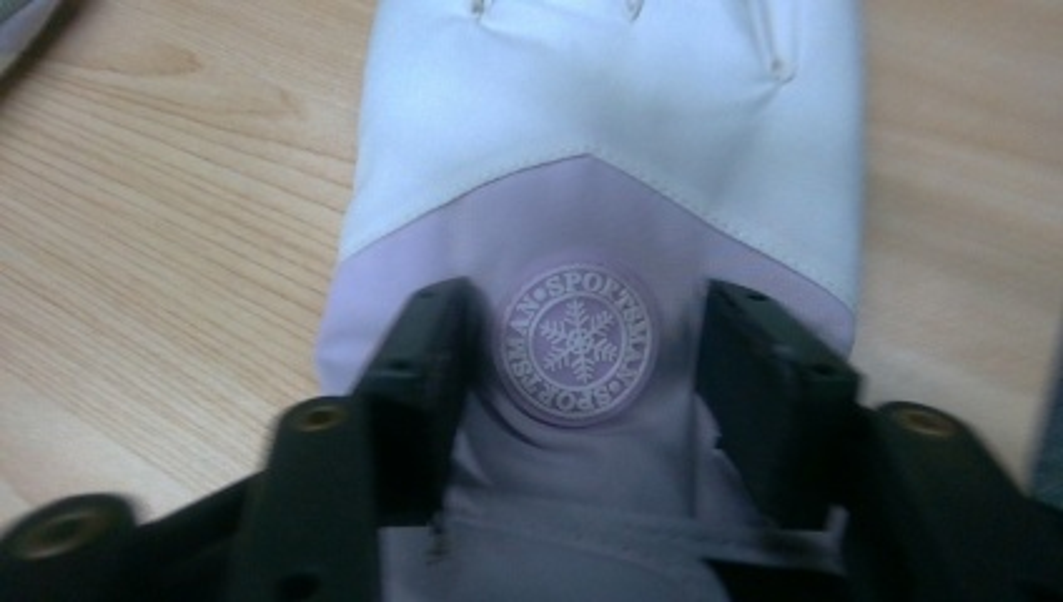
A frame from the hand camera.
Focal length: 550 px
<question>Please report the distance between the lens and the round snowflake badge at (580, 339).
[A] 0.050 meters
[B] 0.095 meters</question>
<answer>[B]</answer>
